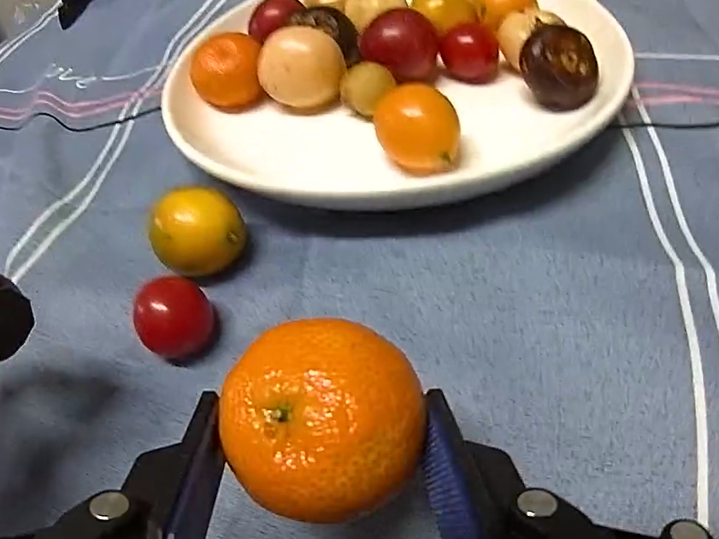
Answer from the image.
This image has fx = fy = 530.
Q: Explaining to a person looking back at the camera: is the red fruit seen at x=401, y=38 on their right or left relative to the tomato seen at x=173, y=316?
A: Left.
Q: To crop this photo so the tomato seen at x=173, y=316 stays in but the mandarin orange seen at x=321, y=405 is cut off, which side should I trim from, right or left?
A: Right.
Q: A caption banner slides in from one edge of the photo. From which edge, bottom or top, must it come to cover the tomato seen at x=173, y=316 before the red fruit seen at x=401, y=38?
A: Bottom.
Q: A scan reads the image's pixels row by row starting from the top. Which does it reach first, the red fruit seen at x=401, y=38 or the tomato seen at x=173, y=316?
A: The red fruit.
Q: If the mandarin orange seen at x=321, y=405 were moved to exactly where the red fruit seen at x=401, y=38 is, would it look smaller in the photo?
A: Yes.
